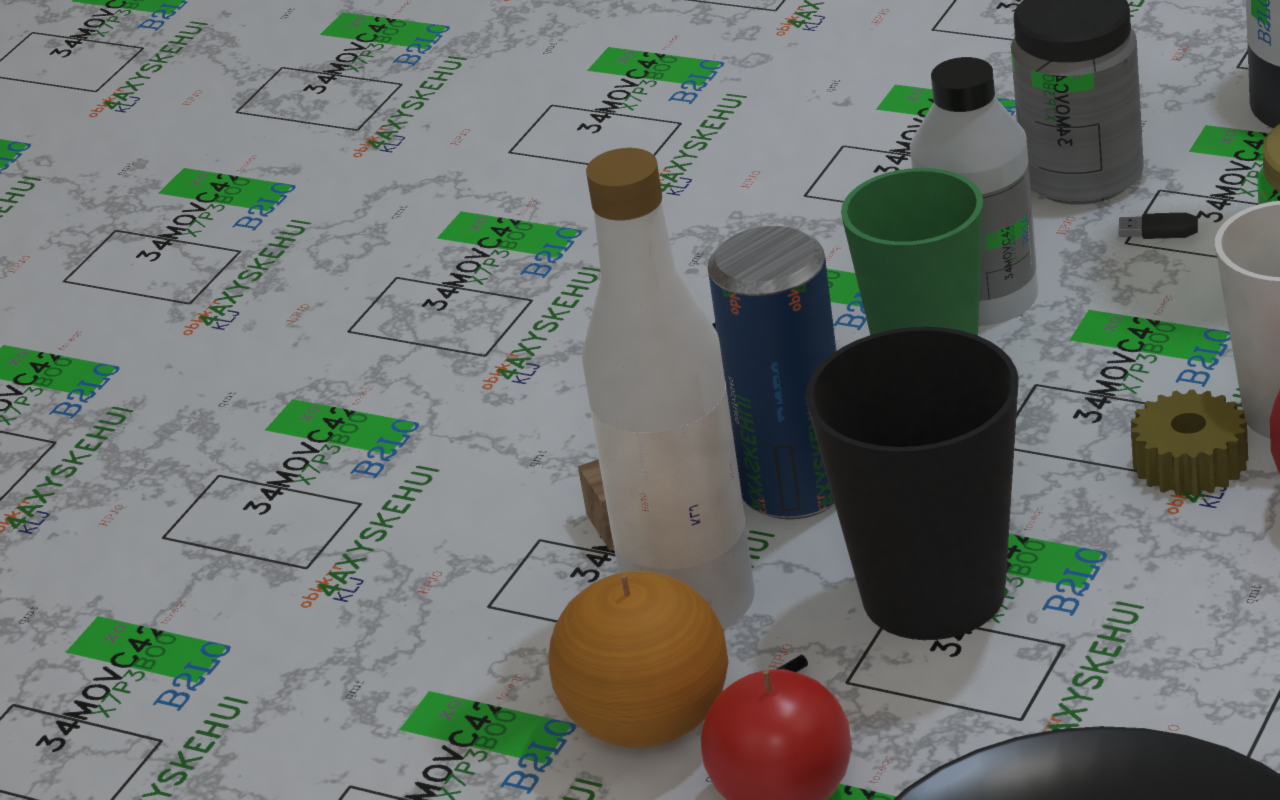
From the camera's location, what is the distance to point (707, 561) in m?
1.53

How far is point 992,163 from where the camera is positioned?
167.4 cm

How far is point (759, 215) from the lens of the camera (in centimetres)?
183.5

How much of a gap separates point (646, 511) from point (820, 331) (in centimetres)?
12.1

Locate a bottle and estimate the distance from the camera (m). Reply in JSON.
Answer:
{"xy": [995, 168], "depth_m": 1.675}

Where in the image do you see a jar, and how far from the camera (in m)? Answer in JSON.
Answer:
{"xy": [1078, 97], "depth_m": 1.759}

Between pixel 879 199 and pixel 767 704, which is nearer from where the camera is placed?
pixel 767 704

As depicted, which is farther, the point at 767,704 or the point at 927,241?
the point at 927,241

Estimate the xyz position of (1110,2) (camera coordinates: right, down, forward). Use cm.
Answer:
(24.0, -20.2, 176.6)

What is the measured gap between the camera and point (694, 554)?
1.53 metres

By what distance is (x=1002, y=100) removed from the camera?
189.8 cm

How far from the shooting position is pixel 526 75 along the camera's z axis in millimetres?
1989

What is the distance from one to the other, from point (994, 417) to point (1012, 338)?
25.1 centimetres

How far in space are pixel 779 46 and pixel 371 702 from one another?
1.906 ft

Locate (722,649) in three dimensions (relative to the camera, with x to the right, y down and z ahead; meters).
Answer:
(0.035, 0.106, 1.480)

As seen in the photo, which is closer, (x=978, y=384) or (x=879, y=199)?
(x=978, y=384)

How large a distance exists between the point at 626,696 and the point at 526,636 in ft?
0.41

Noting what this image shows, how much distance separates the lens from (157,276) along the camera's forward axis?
1865 millimetres

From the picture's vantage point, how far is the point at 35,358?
181.4cm
